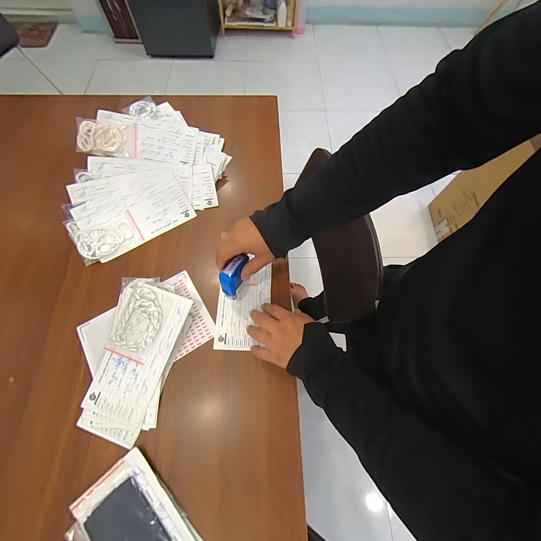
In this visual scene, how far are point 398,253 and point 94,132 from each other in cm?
134.2

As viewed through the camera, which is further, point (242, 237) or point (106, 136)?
point (106, 136)

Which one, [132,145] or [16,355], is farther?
[132,145]

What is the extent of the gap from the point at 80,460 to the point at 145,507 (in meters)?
0.121

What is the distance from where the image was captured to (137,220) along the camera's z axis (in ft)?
1.642

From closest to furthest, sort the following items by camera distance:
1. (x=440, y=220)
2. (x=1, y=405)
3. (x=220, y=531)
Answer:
(x=220, y=531), (x=1, y=405), (x=440, y=220)

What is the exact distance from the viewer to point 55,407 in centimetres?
39.1

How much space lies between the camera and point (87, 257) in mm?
474

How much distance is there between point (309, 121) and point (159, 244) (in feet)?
5.313

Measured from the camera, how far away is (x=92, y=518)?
0.335m

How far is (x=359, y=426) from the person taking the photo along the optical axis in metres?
0.256

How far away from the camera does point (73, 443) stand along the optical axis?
14.66 inches

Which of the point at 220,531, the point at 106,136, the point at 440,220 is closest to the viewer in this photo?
the point at 220,531

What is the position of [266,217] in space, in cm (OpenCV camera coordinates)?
(-0.6, -7.9, 36.2)

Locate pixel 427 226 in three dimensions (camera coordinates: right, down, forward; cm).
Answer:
(79.8, -22.4, 123.3)

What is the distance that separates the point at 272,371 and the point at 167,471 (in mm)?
210

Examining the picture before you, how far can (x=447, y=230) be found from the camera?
50.64 inches

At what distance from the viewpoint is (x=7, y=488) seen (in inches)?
13.99

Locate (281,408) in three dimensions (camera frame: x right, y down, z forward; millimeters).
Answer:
(17, 221, 391)

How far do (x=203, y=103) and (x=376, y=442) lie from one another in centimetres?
81.6

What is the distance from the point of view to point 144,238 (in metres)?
0.504

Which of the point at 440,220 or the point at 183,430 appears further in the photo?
the point at 440,220

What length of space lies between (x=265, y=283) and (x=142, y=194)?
1.042 feet
